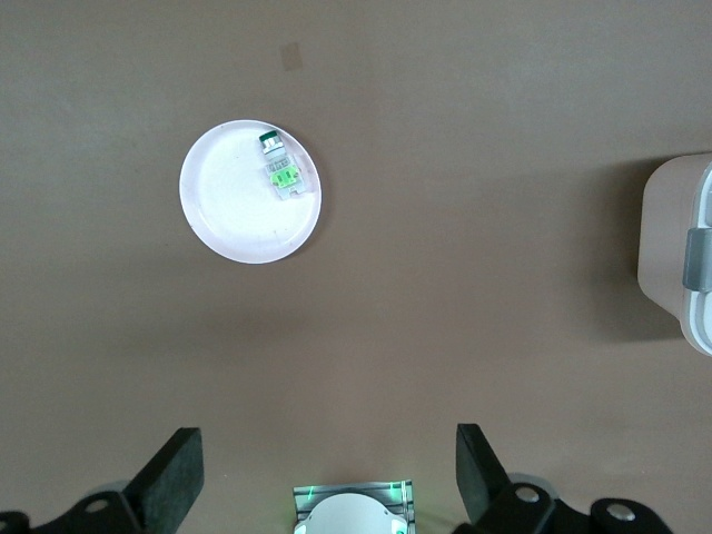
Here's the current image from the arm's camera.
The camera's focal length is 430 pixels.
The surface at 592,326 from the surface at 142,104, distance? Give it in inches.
about 26.9 in
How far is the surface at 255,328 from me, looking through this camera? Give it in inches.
about 24.8 in
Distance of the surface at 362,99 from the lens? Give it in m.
about 0.541 m
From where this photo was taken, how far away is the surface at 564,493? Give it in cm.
about 69.8 cm
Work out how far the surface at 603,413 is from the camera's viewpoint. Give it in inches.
about 25.9 in
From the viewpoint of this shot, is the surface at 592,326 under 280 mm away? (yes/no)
no
